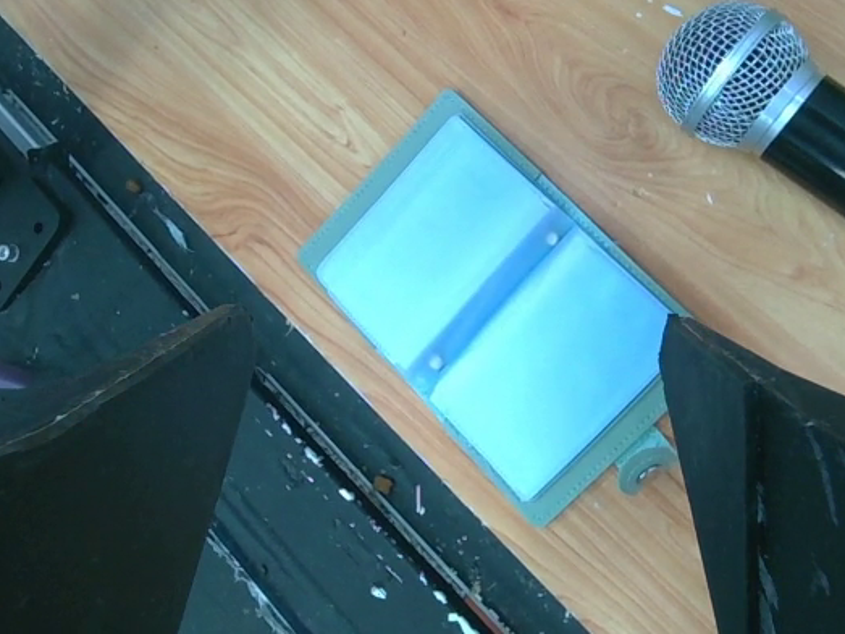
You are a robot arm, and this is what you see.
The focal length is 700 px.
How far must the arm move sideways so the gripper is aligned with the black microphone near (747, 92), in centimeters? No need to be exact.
9 cm to the right
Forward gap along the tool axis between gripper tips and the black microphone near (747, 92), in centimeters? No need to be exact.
10 cm
